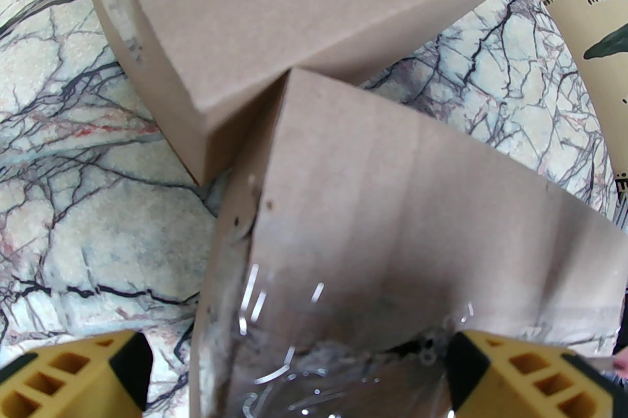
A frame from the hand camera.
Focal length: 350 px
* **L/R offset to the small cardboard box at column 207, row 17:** left: 15 mm
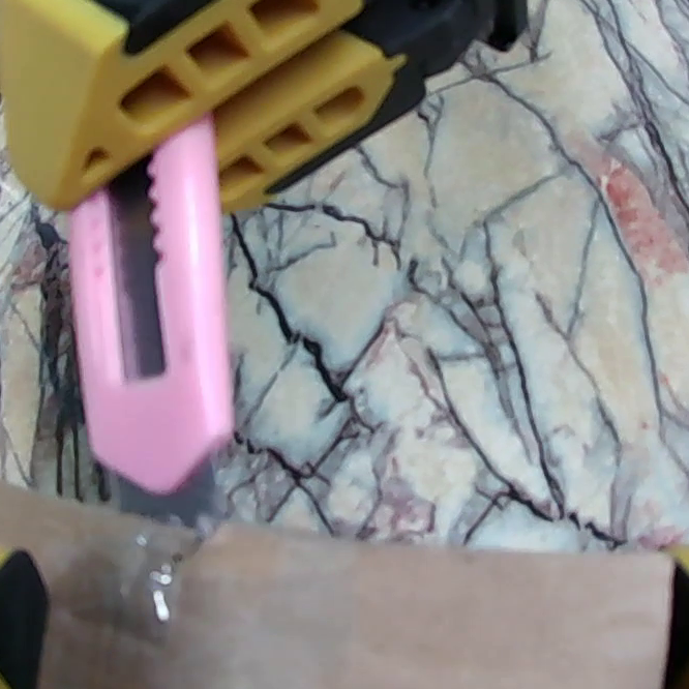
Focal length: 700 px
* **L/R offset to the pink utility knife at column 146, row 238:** left: 25 mm
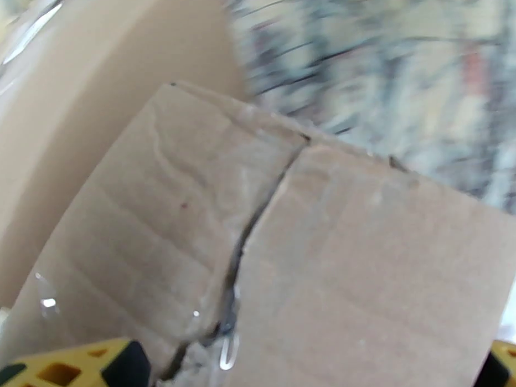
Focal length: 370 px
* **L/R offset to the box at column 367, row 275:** right: 21 mm
